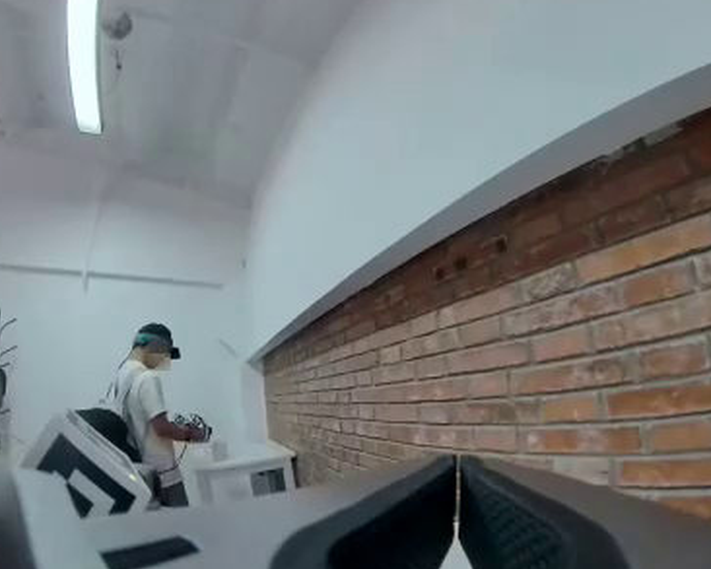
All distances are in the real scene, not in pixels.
The segment joining pixel column 405, row 200 and pixel column 214, row 98 has a length of 94.1 in.
Pixel column 525, row 208 lies at roughly 20.7 in from the camera.
Measured from the camera, the closer of pixel column 251, row 484 and pixel column 265, row 140 is pixel column 251, row 484.
The distance between the lens and pixel column 214, row 98 is 87.7 in.
The camera sees pixel column 405, row 200 at a depth of 26.5 in.
